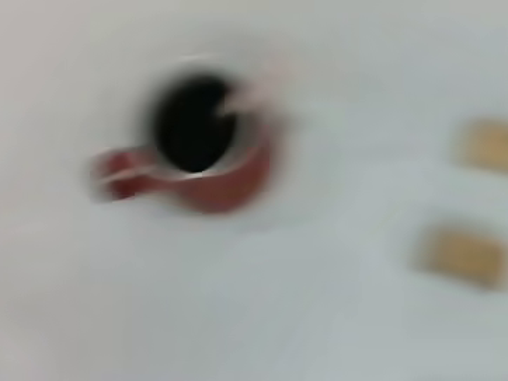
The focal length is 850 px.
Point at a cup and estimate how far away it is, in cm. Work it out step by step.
Position in the image: (199, 167)
Edge pixels: (146, 111), (246, 203)
Size in pixels = √((246 − 146)² + (203 − 111)²) = 136 px
Physical size ≈ 9.2 cm
Depth = focal length × physical size ÷ size in pixels = 850 × 9.2 ÷ 136 = 57.5 cm
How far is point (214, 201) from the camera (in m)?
0.59
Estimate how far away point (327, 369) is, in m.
0.58
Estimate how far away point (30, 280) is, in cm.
60.5
